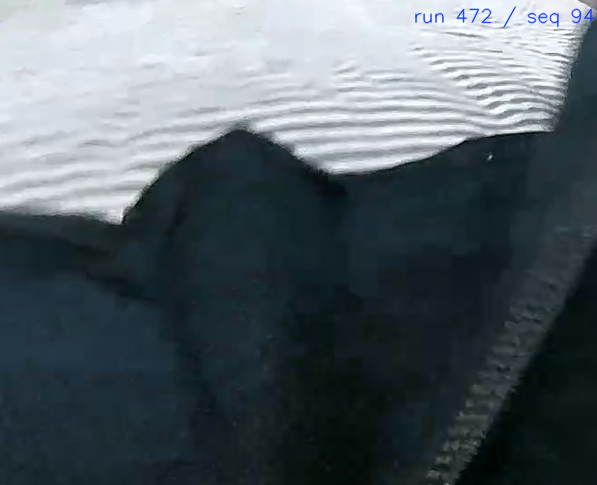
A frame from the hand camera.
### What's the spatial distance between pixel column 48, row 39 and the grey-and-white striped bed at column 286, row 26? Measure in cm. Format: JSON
{"answer_cm": 23.9}

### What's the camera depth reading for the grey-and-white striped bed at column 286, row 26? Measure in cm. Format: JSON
{"answer_cm": 52.3}

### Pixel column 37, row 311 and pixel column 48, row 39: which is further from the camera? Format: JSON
{"answer": "pixel column 48, row 39"}

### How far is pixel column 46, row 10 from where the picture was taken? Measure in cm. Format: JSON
{"answer_cm": 65.0}

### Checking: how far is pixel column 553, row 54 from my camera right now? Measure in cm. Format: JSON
{"answer_cm": 56.9}

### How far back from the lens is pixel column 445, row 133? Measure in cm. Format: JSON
{"answer_cm": 34.0}

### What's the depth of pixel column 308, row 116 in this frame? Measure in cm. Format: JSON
{"answer_cm": 34.4}

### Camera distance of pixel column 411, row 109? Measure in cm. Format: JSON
{"answer_cm": 36.6}

